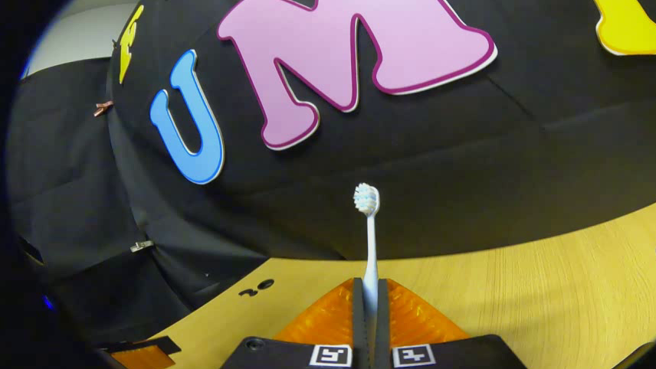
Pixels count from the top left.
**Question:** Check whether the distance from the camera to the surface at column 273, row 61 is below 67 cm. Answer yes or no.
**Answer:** yes

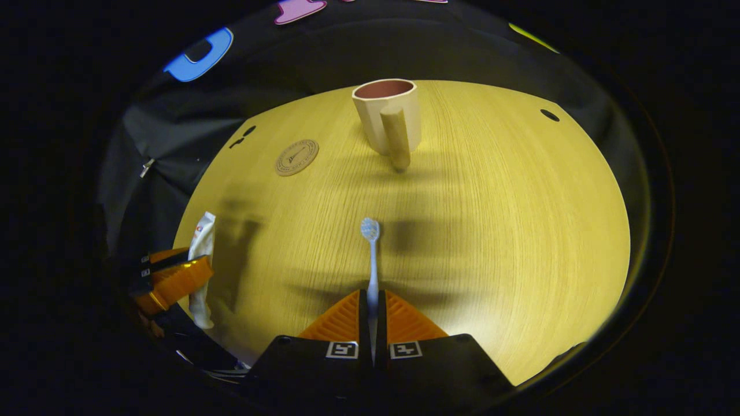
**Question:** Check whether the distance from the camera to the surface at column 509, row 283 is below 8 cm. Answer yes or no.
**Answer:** no

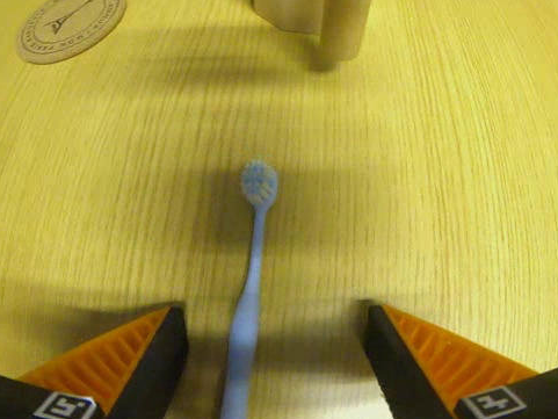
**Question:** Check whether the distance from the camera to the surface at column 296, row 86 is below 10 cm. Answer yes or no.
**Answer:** no

